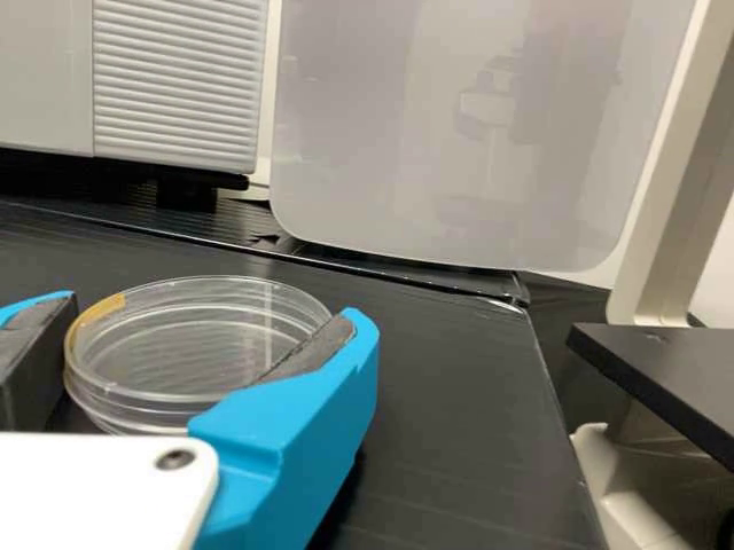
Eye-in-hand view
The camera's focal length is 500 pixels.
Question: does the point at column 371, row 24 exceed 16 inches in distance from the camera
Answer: no

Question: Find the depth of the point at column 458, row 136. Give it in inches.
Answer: approximately 10 inches

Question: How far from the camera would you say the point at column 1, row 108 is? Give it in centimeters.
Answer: approximately 30 centimeters

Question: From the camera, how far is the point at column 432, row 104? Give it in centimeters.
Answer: approximately 25 centimeters

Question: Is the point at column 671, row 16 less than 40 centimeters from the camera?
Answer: yes

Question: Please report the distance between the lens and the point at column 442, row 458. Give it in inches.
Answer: approximately 5 inches

